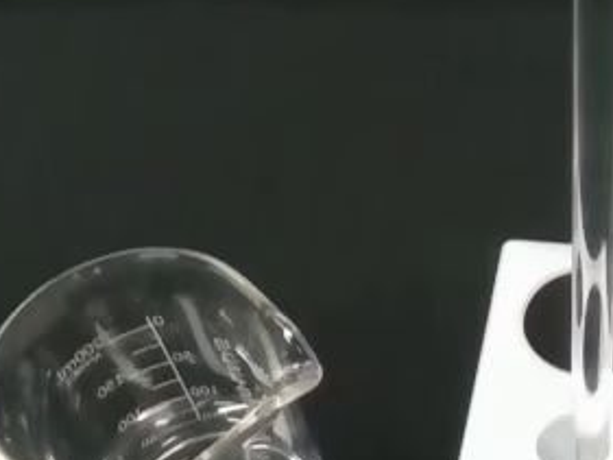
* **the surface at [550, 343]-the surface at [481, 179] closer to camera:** The surface at [550, 343]
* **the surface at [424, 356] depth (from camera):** 40.1 centimetres
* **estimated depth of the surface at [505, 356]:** 29.1 centimetres
